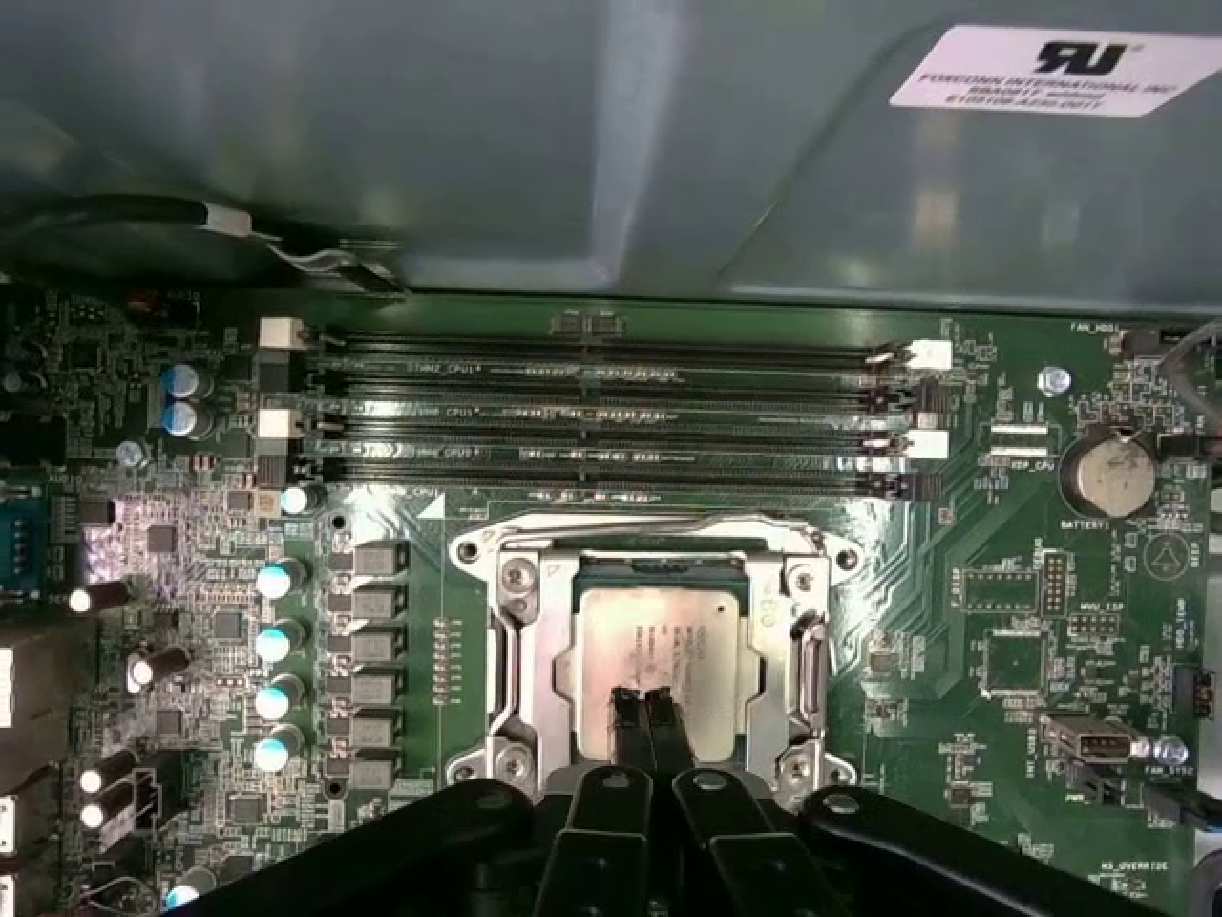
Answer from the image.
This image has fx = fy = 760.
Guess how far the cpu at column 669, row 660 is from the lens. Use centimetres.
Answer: 18.4 cm.
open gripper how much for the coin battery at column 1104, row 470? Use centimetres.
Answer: 2.3 cm.
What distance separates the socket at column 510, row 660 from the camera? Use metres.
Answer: 0.186 m.
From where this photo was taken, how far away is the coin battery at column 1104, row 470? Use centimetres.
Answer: 18.9 cm.
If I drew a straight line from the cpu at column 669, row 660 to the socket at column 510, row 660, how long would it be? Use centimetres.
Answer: 3.9 cm.
